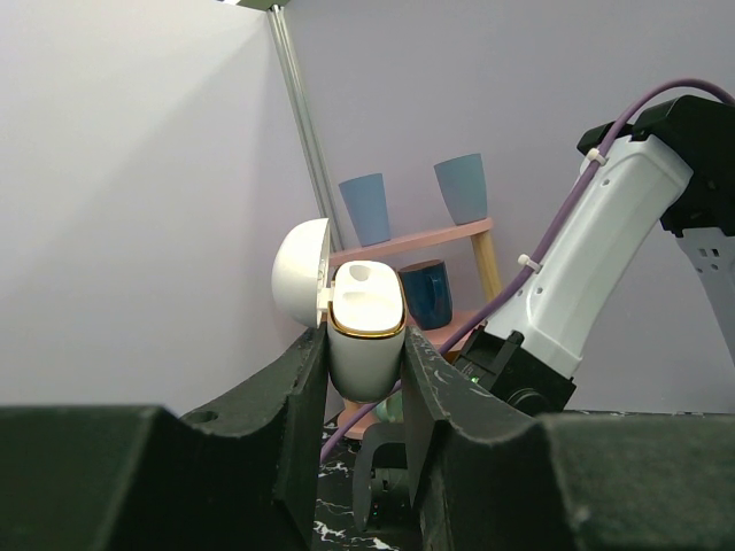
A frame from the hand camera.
For this image, determine the depth of the spot at column 716, row 351. A rough figure will do. Tell me briefly. Answer: It's about 70 cm away.
Out of the spot at column 605, row 115 and the spot at column 217, row 321, which is closer in? Tell me briefly. Answer: The nearer one is the spot at column 605, row 115.
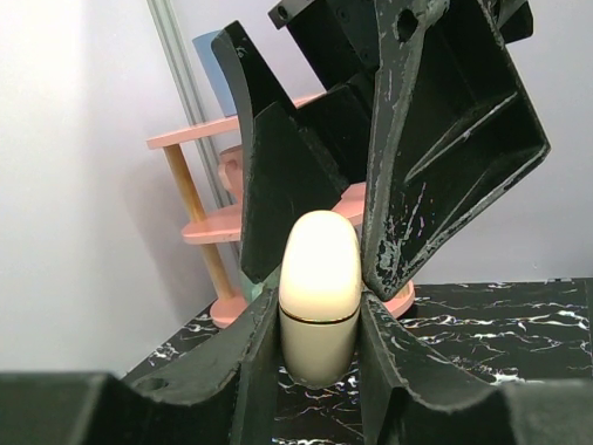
For this image, determine the depth of the spot at column 65, row 361. A rough figure will do. Tell me briefly. Answer: It's about 71 cm away.
Out of the spot at column 509, row 163 and the spot at column 472, row 259, which is closer in? Tell me briefly. Answer: The nearer one is the spot at column 509, row 163.
